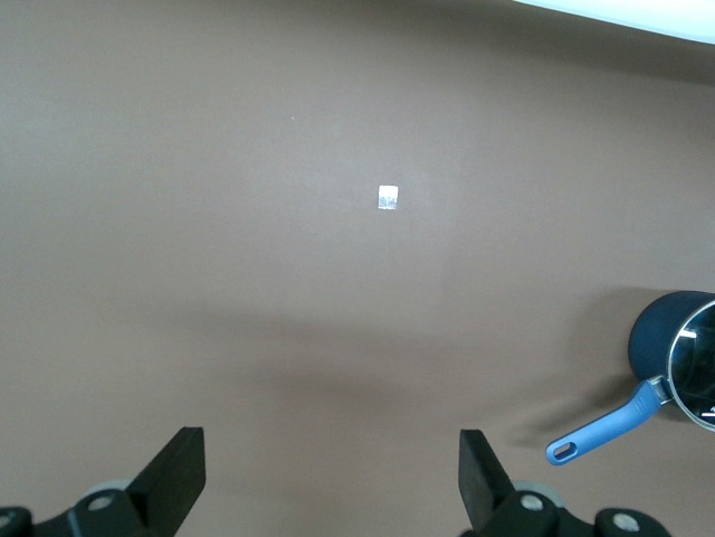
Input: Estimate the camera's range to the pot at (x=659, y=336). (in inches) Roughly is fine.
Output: 21
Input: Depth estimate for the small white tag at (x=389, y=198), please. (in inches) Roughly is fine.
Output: 23
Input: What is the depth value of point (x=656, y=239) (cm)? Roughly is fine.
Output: 59
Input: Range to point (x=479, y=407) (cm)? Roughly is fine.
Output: 60
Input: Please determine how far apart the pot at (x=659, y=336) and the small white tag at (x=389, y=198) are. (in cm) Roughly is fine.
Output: 38
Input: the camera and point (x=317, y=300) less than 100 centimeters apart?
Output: Yes
